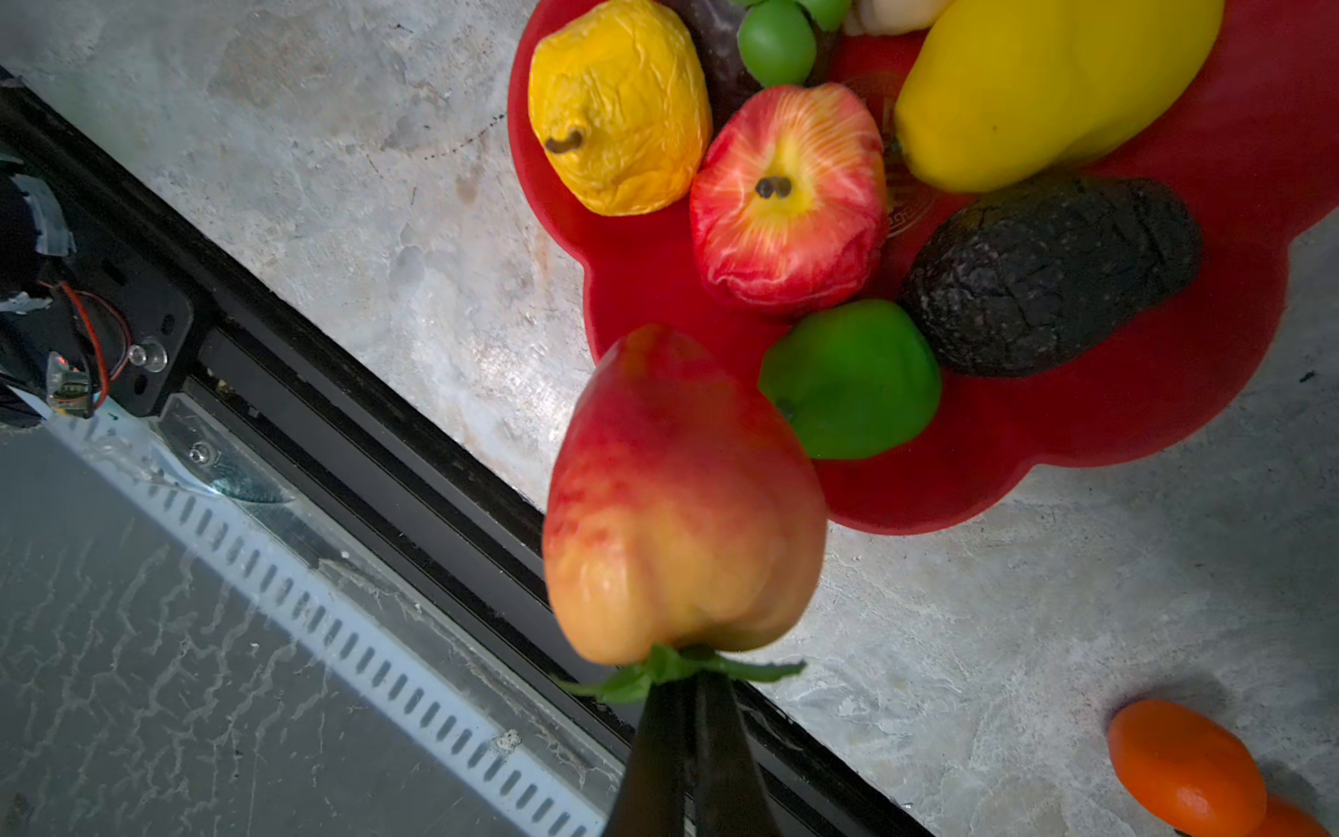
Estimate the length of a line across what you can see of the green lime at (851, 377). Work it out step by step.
Actual size: about 4.6 cm
Edge pixels: (808, 316), (900, 444)
Apparent size = sqrt((900 - 808)^2 + (444 - 316)^2) = 158 px
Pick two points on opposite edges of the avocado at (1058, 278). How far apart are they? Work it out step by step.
Actual size: about 5.2 cm
Edge pixels: (1001, 190), (1100, 343)
Apparent size = sqrt((1100 - 1001)^2 + (343 - 190)^2) = 182 px
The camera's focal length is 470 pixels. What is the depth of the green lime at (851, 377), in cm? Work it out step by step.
Depth = focal length * actual size / apparent size = 470 * 4.6 / 158 = 13.7 cm
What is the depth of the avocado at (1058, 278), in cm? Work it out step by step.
Depth = focal length * actual size / apparent size = 470 * 5.2 / 182 = 13.4 cm
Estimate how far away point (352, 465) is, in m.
0.239
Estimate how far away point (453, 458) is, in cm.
23.9
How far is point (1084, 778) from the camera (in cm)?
21.6
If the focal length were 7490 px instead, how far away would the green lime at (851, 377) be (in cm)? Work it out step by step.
Depth = focal length * actual size / apparent size = 7490 * 4.6 / 158 = 218.1 cm
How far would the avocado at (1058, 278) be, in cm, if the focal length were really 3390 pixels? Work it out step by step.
Depth = focal length * actual size / apparent size = 3390 * 5.2 / 182 = 96.9 cm
